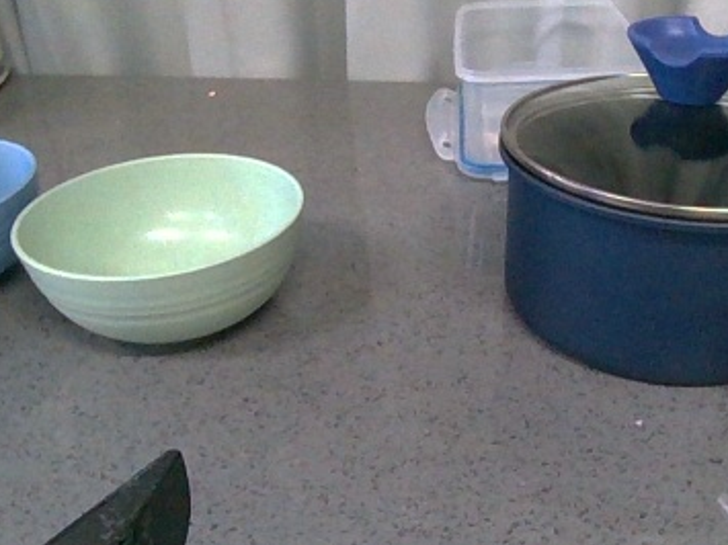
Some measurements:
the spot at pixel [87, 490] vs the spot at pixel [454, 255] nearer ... the spot at pixel [87, 490]
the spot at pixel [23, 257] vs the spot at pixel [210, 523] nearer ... the spot at pixel [210, 523]
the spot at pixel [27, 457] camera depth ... 341mm
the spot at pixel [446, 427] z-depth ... 340mm
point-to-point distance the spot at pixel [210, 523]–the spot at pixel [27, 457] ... 89mm
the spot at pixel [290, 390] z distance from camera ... 368mm
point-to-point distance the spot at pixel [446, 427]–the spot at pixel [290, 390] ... 73mm
